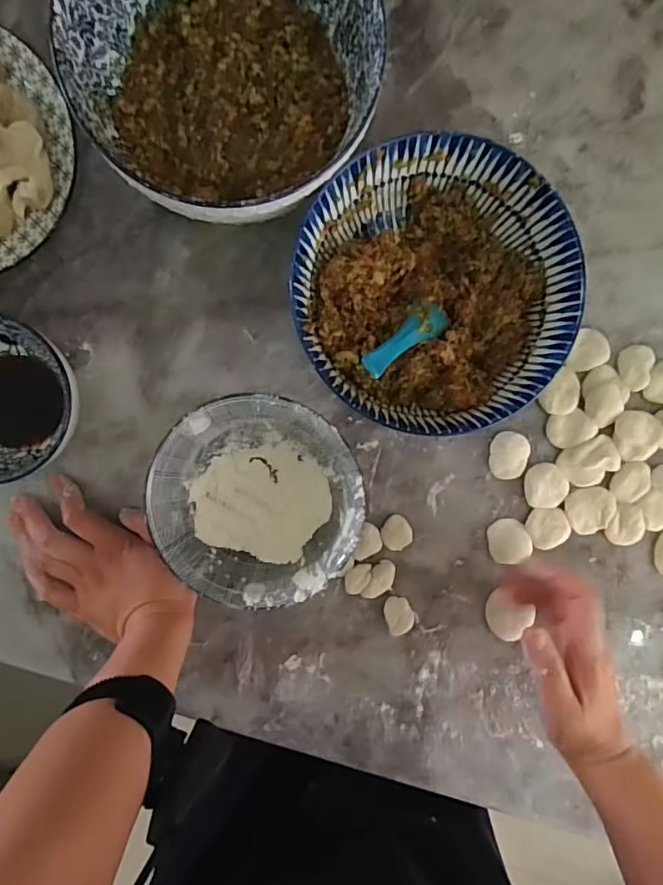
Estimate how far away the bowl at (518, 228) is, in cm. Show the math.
Endpoints: (437, 132), (437, 436)
Real size ≈ 23.8 cm
Apparent size = 436 - 132 = 304 px
Focal length ≈ 530 px
Depth = focal length * real size / apparent size = 530 * 23.8 / 304 = 41.5 cm
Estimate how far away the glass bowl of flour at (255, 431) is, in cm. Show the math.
Endpoints: (145, 501), (366, 501)
Real size ≈ 17.9 cm
Apparent size = 366 - 145 = 221 px
Depth = focal length * real size / apparent size = 530 * 17.9 / 221 = 42.9 cm
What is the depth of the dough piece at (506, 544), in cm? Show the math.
Endpoints: (486, 542), (532, 542)
Real size ≈ 4.1 cm
Apparent size = 532 - 486 = 46 px
Depth = focal length * real size / apparent size = 530 * 4.1 / 46 = 47.2 cm
